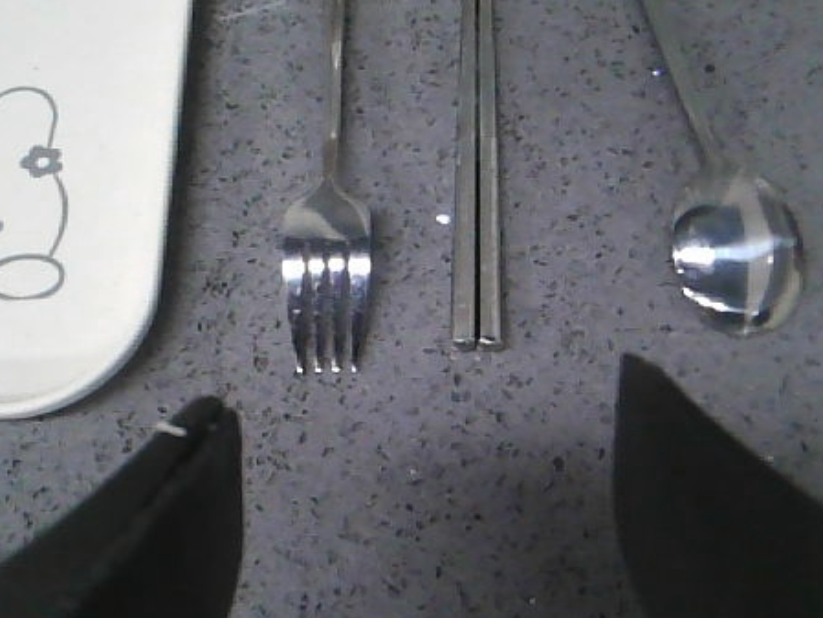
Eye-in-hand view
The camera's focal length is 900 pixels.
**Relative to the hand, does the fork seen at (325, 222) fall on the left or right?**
Left.

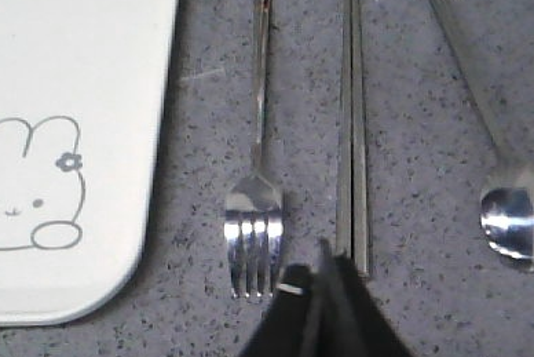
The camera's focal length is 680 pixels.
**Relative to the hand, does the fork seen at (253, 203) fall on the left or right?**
Left.

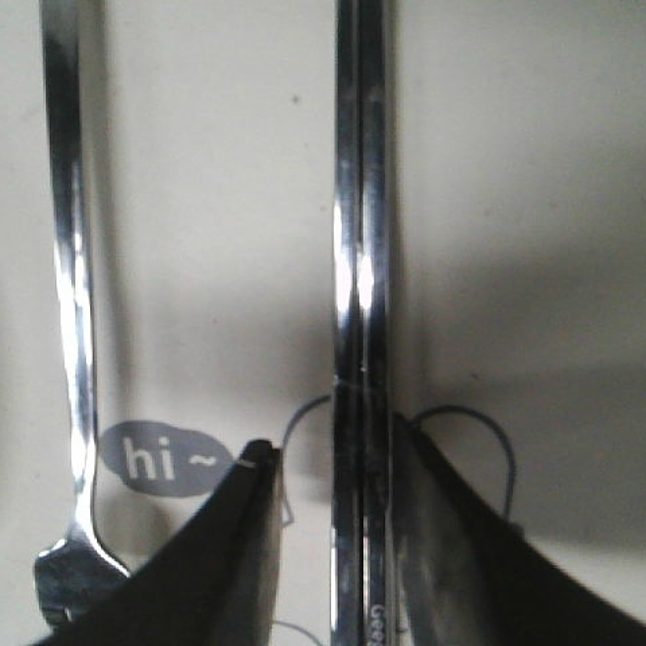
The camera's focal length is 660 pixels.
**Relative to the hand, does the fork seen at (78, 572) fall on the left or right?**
Left.

